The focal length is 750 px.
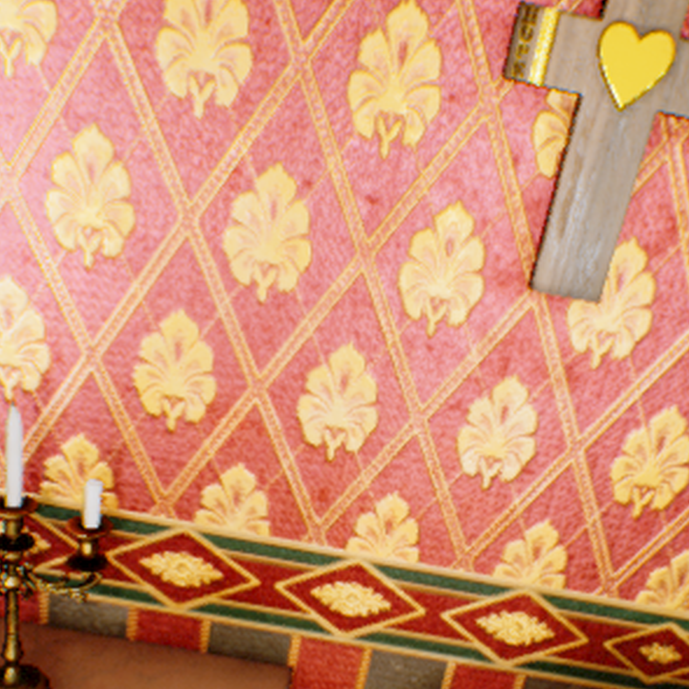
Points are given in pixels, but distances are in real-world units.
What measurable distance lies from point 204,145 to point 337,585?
1008 mm

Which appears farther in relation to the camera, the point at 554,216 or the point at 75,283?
the point at 75,283

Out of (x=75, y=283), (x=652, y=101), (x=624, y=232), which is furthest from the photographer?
(x=75, y=283)

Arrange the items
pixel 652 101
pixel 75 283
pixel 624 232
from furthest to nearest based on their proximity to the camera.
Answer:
pixel 75 283, pixel 624 232, pixel 652 101

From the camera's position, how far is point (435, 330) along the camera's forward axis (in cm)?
159

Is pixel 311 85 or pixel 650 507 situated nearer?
pixel 311 85

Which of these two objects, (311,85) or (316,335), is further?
(316,335)

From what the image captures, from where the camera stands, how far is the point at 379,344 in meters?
1.60

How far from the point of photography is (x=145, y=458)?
1.71 meters

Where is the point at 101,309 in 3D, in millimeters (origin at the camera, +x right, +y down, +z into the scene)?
(-503, -58, 1637)

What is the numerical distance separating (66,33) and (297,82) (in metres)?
0.43

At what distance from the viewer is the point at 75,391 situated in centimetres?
168

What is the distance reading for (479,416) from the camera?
1.62 metres

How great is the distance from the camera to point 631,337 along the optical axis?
155cm

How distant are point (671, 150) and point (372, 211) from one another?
0.59 m

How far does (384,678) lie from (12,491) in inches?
39.0

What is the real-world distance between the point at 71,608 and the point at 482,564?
1.02m

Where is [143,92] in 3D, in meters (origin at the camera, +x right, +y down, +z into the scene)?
(-0.37, -0.46, 1.53)

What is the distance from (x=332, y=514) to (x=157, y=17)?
3.44ft

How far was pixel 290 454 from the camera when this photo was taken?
1677 mm

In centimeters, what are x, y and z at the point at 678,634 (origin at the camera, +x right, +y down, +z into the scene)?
(83, 72, 170)

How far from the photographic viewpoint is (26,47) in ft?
5.03

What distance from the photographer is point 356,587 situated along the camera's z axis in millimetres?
1744
